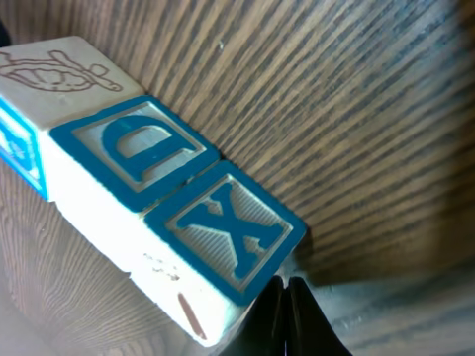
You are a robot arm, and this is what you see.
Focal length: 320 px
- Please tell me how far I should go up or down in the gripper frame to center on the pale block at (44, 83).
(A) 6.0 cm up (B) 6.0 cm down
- (A) 6.0 cm up
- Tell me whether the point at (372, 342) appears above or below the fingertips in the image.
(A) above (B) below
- (B) below
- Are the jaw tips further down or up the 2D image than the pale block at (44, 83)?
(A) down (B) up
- (A) down
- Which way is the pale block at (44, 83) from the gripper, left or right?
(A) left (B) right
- (A) left
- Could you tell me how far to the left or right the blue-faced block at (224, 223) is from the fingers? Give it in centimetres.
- 1.4 cm to the left.
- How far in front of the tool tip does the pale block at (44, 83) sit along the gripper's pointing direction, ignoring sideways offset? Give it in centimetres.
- 0.7 cm.
